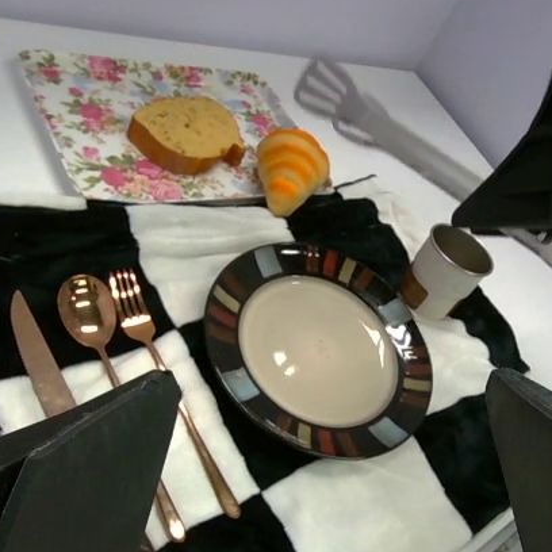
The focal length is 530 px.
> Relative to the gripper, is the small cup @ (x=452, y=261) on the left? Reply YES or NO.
NO
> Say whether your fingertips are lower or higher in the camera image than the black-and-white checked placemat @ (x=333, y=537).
The fingertips are higher in the camera image.
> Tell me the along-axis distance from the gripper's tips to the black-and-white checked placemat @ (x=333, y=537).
Around 1.6 in forward.
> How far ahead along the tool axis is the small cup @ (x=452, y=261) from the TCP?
About 11.6 in along the axis.
